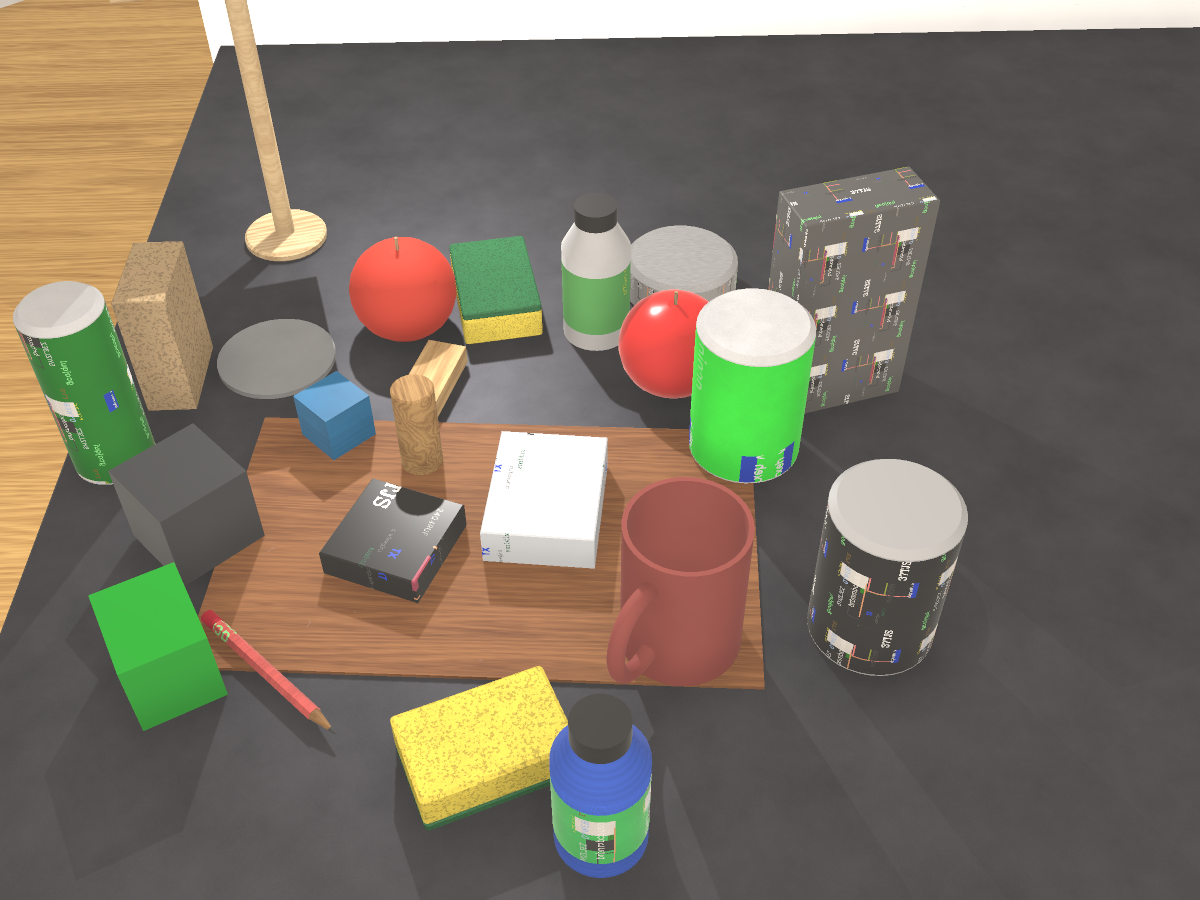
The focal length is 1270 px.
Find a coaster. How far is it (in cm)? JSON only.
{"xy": [276, 358], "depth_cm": 92.7}
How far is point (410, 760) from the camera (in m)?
0.661
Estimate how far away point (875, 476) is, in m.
0.694
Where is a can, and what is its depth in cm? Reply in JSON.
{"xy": [884, 565], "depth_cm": 66.2}
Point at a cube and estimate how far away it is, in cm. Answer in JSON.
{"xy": [188, 502], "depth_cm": 74.8}
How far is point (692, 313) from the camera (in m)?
0.859
